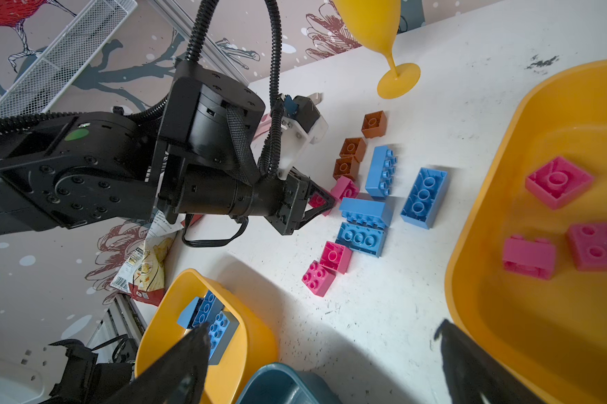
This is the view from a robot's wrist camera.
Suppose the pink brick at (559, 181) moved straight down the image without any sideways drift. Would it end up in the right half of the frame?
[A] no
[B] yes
B
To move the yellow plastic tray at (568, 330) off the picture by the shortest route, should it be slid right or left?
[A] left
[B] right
B
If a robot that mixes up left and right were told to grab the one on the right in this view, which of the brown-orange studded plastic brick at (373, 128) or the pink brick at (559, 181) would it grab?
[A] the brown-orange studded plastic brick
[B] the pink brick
A
